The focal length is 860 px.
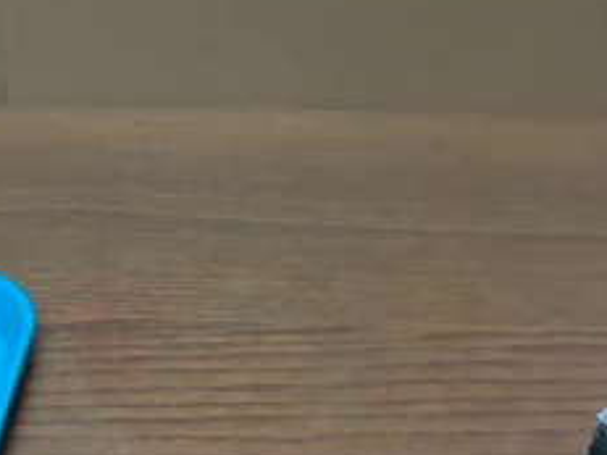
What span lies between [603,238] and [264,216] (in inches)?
7.19

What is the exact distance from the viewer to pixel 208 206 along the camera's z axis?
49.6cm

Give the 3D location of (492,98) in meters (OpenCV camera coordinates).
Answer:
(0.132, -0.093, 0.630)

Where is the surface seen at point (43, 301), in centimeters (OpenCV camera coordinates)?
(-12.8, 3.6, 41.0)

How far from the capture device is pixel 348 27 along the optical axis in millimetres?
596

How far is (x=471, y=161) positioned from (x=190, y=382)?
26.8cm

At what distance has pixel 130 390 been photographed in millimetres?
364

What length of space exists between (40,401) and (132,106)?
305 mm

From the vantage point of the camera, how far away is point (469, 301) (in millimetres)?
435

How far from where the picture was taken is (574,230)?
0.496m

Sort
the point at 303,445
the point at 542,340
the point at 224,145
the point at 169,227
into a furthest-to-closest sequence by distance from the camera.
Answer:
1. the point at 224,145
2. the point at 169,227
3. the point at 542,340
4. the point at 303,445

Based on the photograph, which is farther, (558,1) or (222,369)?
(558,1)

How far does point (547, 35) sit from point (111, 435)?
0.419 meters

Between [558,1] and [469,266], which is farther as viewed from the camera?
[558,1]

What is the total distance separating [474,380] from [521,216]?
5.83 inches

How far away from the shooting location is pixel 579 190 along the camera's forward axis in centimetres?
53.5

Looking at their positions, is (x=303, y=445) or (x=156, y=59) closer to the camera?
(x=303, y=445)

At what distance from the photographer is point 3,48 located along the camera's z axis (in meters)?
0.588

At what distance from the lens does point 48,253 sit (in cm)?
44.6

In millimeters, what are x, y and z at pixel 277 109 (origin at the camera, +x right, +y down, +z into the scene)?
(-21, -86, 618)

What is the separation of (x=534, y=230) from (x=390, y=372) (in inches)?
5.95

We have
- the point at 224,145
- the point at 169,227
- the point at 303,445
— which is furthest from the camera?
the point at 224,145

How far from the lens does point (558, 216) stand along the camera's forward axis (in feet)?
1.670
